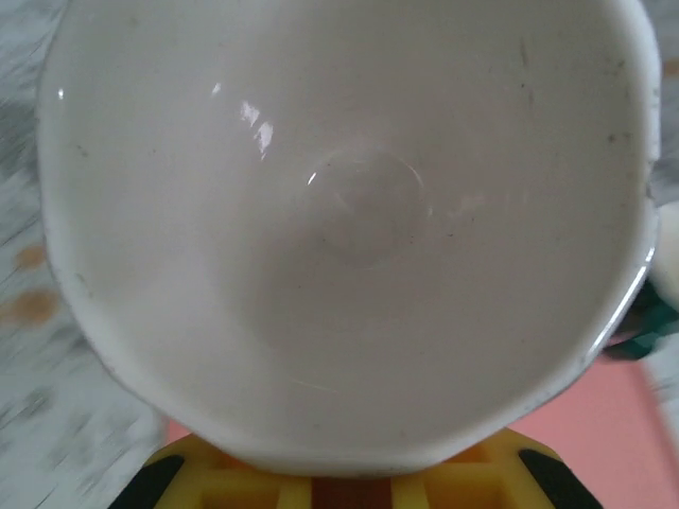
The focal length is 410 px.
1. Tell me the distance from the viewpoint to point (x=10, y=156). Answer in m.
Roughly 0.321 m.
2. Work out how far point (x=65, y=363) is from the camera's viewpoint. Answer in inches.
The depth is 10.7 in.
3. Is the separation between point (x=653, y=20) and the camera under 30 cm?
no
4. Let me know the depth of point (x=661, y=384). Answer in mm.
Close to 356 mm.
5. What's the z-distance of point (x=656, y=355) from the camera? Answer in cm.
Somewhere near 36.6 cm.
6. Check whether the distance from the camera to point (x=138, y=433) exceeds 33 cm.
no
